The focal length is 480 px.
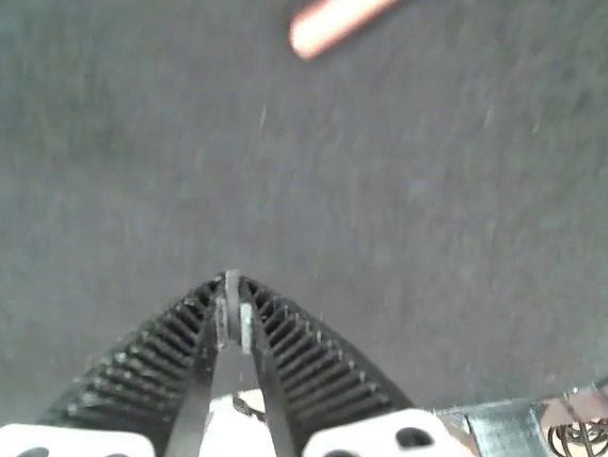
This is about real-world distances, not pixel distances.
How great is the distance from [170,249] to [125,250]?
0.051 feet

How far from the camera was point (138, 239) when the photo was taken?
0.531 feet

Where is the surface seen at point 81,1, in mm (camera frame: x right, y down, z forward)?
(-53, -54, 113)

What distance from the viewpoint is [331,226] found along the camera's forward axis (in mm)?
162

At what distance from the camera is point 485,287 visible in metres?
0.185

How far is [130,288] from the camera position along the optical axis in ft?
0.582

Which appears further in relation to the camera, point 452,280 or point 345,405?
point 452,280

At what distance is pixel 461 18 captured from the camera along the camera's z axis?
120 mm

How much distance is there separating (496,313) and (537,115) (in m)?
0.087

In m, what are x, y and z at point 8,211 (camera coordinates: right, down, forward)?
(-0.095, -0.005, 0.152)

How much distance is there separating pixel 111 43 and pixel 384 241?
0.103m

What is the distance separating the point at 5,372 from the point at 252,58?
0.183 m

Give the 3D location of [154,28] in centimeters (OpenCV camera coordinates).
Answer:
(-3.7, -4.9, 11.8)

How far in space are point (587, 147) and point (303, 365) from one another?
0.108m

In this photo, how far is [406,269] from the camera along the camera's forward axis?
0.177 metres

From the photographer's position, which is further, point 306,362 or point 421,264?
point 421,264

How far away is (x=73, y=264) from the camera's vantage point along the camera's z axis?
0.168 m

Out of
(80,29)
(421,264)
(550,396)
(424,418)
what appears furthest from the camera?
(550,396)

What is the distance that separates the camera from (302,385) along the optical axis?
92 millimetres

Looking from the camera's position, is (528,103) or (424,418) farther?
(528,103)

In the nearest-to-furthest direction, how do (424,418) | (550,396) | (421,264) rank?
(424,418) < (421,264) < (550,396)

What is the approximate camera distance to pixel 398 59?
0.126 meters

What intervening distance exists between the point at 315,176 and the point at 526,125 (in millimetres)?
61
